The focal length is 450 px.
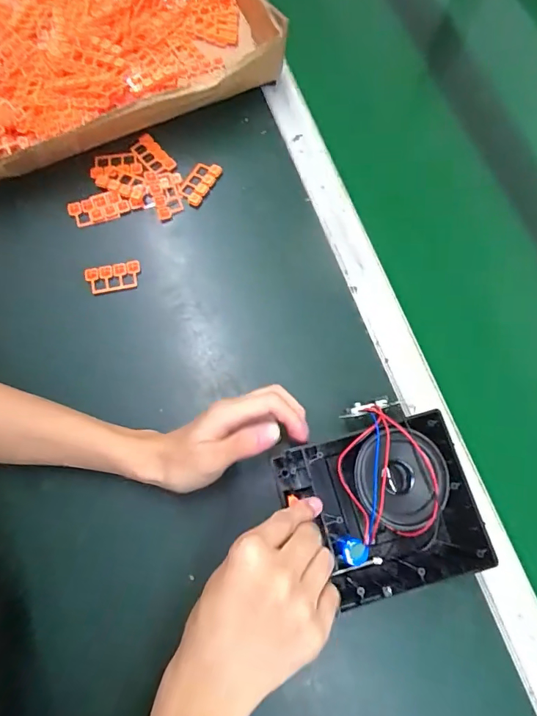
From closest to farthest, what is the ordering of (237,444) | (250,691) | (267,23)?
1. (250,691)
2. (237,444)
3. (267,23)

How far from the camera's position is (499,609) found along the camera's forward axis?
37.8 cm

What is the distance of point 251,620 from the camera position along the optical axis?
251 mm

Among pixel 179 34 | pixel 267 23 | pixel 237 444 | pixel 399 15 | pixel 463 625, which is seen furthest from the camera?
pixel 399 15

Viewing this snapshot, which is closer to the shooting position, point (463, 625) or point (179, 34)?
point (463, 625)

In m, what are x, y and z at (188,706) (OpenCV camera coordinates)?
(-0.045, 0.193, 0.249)

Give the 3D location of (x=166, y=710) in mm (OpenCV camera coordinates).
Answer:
(-57, 197, 251)

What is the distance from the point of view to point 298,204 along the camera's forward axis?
1.586ft

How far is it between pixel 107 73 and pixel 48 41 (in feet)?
0.26

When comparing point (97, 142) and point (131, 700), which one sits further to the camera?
point (97, 142)

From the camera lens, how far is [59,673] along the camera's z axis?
381mm

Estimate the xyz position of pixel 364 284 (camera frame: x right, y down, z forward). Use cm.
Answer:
(10.0, -7.6, 46.3)

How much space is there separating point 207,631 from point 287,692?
17.8cm

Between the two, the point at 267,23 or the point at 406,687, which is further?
the point at 267,23

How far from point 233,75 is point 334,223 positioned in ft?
0.61

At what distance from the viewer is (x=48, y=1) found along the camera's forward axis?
1.752 feet

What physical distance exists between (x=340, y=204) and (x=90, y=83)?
0.31m

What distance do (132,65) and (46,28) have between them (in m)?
0.11

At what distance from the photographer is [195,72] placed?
517 millimetres

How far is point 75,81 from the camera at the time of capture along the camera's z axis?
1.665 feet

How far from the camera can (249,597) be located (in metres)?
0.25

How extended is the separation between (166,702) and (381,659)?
0.673 ft

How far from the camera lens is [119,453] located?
36.3 centimetres
